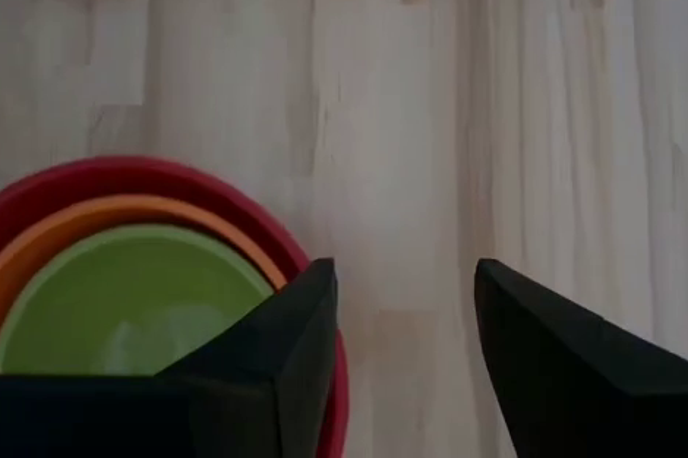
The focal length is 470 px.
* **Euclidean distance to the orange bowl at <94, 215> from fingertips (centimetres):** 23.2
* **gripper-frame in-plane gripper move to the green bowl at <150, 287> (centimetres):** 14.5 left, 11.0 down
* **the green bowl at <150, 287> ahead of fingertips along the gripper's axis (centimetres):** 17.2
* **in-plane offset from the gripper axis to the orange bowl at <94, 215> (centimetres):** 16.3 left, 5.2 down
